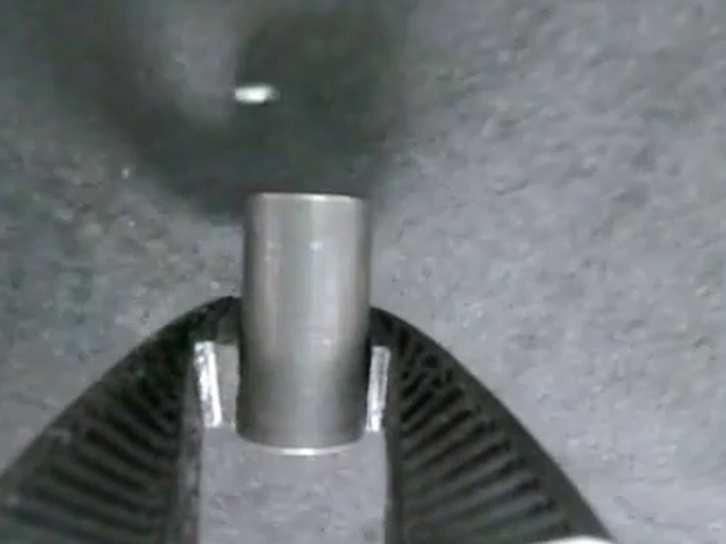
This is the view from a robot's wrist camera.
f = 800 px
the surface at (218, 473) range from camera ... 18 centimeters.
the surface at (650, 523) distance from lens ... 18 centimeters.
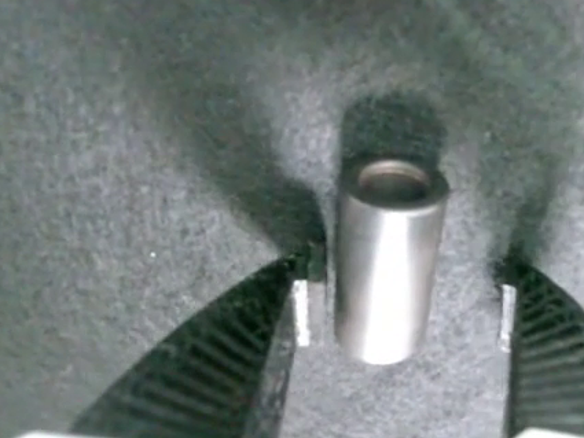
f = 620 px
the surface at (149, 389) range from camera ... 10 centimeters.
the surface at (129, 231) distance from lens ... 15 centimeters.
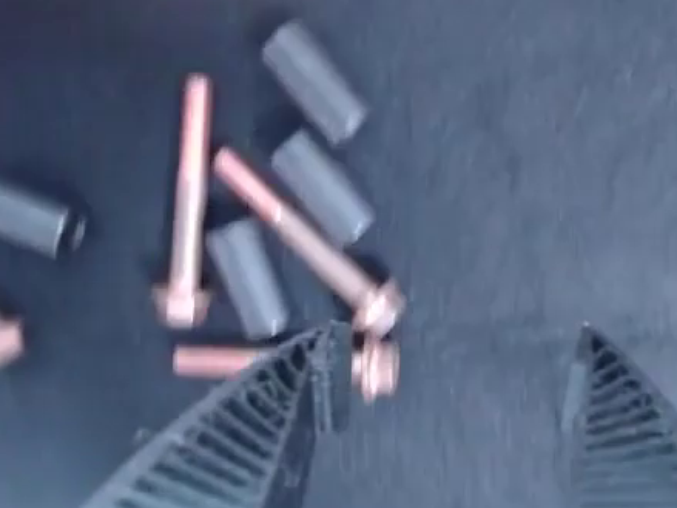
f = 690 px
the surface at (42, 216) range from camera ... 24 centimeters.
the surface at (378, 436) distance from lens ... 25 centimeters.
